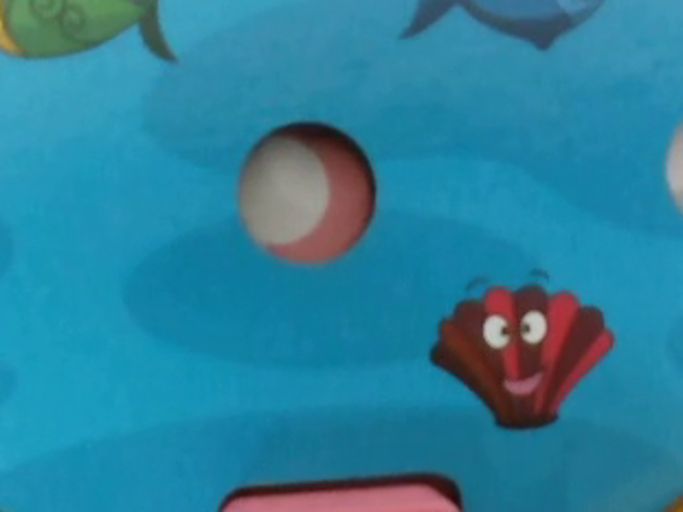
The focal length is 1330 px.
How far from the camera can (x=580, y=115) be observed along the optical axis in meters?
0.131

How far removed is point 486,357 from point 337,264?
17mm

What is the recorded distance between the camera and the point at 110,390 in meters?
0.124

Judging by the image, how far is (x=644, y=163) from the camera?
0.131m

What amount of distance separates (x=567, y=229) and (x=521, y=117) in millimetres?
12

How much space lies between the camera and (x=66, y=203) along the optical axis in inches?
4.87

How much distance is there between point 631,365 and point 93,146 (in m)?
0.056

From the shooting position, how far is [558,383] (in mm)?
130

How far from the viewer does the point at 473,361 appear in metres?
0.129

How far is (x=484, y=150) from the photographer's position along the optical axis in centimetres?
12.9

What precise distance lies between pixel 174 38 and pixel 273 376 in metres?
0.033

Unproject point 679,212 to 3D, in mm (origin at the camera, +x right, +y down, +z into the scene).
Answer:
(32, -4, 132)

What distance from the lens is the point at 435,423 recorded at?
128 millimetres

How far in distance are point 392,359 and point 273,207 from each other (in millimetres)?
18

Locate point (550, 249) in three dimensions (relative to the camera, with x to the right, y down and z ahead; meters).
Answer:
(0.020, -0.001, 0.130)

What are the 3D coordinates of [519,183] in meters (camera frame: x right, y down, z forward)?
(0.017, -0.007, 0.130)

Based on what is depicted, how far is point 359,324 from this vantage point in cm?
12.7
